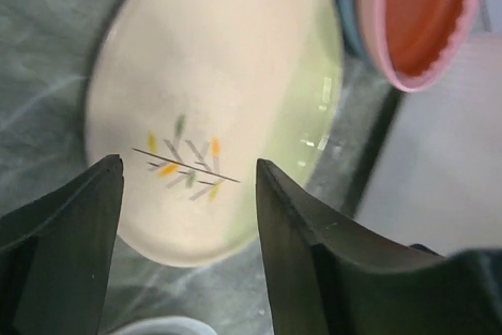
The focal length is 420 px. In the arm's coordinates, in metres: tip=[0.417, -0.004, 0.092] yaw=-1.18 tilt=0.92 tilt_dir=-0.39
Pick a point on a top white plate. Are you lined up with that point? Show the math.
Top white plate: at (218, 66)
Spot straight below the gripper: (85, 119)
Gap right in the image ≈ 0.083 m
Gap up in the image ≈ 0.018 m
Image right, in the arm's axes = (cos(yaw), sin(yaw)) = (cos(-1.18), sin(-1.18)) = (0.381, -0.925)
Image up, in the arm's axes = (-sin(yaw), cos(yaw)) = (0.925, 0.381)
Move = gap right × image right + gap up × image up = 0.083 × (0.381, -0.925) + 0.018 × (0.925, 0.381) = (0.048, -0.070) m
Goal = tip + move = (0.417, -0.004) + (0.048, -0.070) = (0.465, -0.074) m
Distance to move = √(0.048² + (-0.070)²) = 0.085 m
Lined up (within 0.02 m)? 0.085 ≥ 0.02, so no
